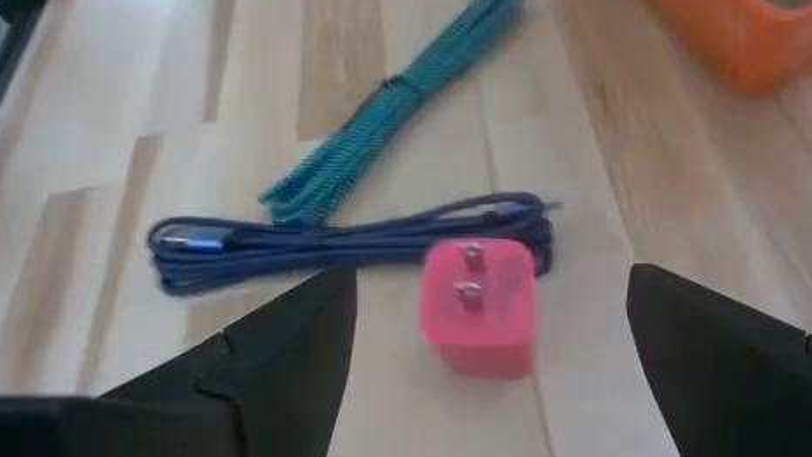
whats the distance gripper tips -> the pink plug at 480,271
=> 6.5 cm from the fingertips.
